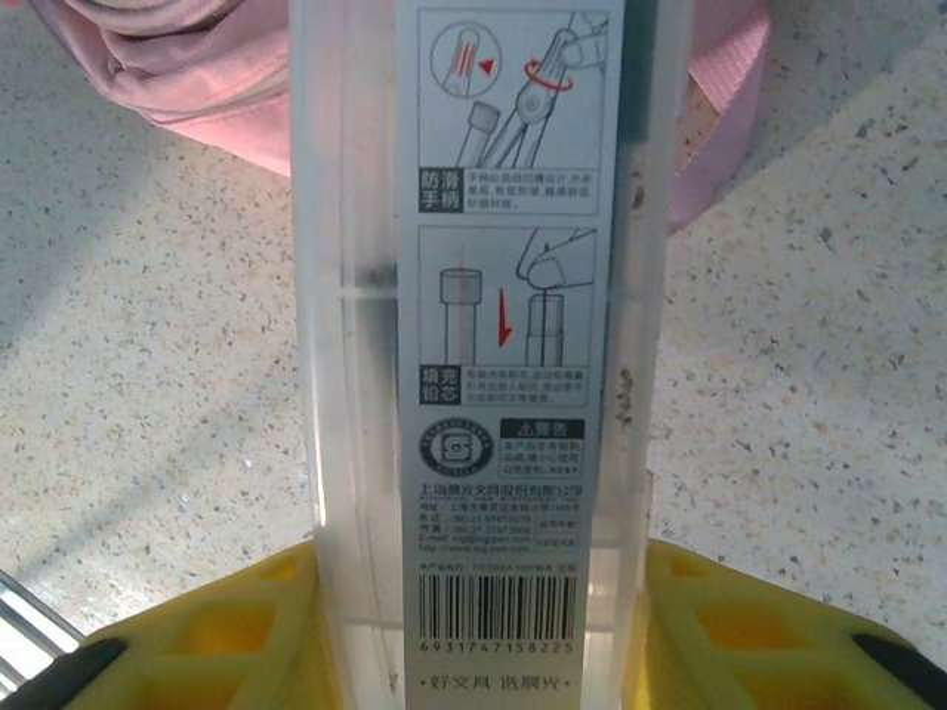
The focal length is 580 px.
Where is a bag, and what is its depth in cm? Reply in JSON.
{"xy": [199, 65], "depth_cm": 16.0}
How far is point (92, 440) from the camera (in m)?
0.28
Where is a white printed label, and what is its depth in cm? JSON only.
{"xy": [508, 92], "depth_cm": 6.1}
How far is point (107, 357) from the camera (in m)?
0.28
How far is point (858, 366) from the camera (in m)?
0.17
